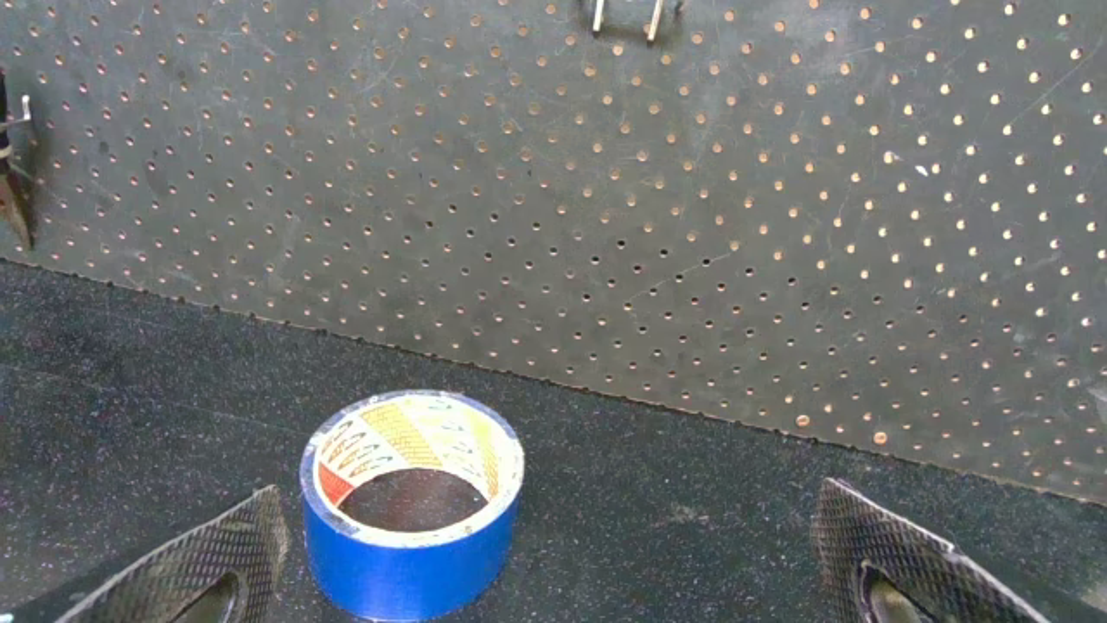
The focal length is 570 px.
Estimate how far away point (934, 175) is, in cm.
29.6
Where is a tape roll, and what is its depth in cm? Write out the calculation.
Location: (393, 577)
Endpoints: (305, 506), (516, 506)
Apparent span = 516 - 305 = 211 px
Physical span ≈ 8.0 cm
Distance = focal length × physical span / apparent span = 570 × 8.0 / 211 = 21.6 cm
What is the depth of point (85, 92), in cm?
33.9
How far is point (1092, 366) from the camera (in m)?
0.33
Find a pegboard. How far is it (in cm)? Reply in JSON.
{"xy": [748, 222], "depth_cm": 31.9}
